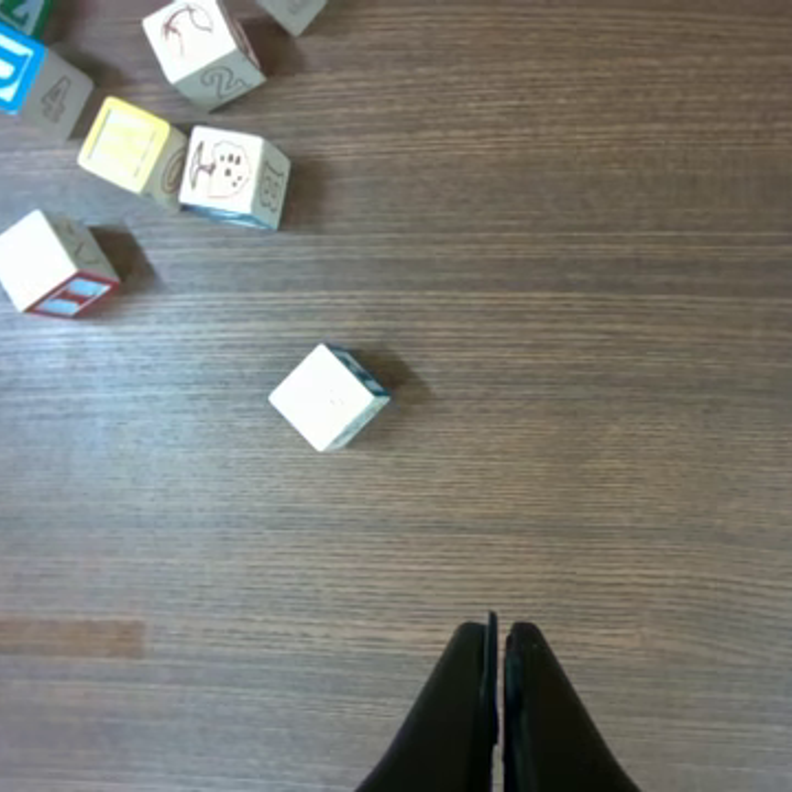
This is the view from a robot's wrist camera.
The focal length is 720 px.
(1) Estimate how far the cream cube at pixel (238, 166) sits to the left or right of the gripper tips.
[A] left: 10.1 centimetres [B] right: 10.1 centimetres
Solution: A
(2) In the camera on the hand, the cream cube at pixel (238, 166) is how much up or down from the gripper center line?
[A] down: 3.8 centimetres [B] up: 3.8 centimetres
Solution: B
